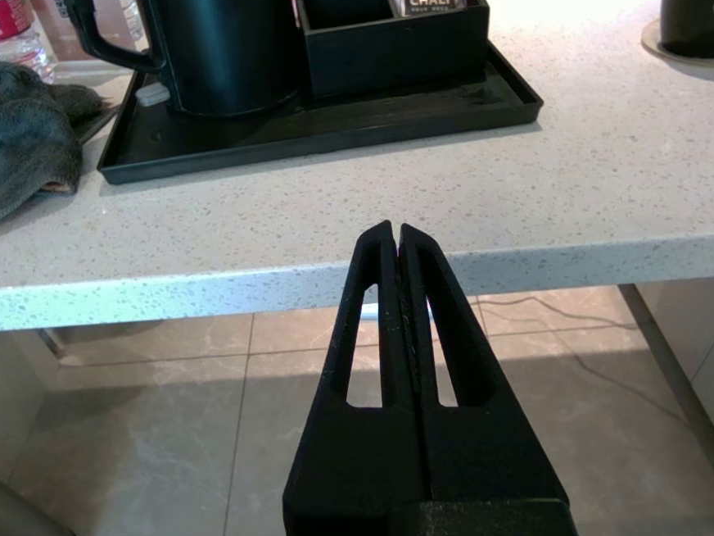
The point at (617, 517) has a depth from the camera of 102.2 centimeters.
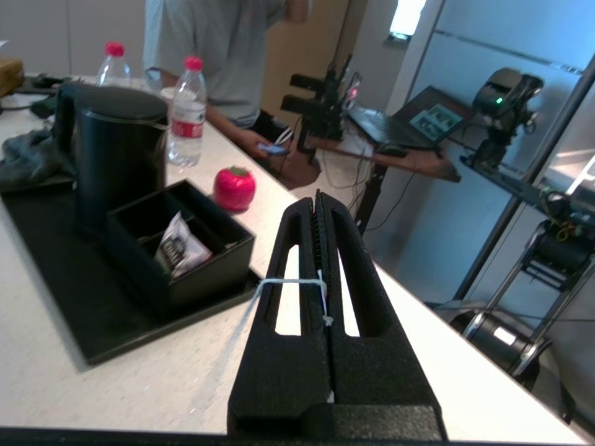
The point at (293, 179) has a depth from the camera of 157.0 centimeters.
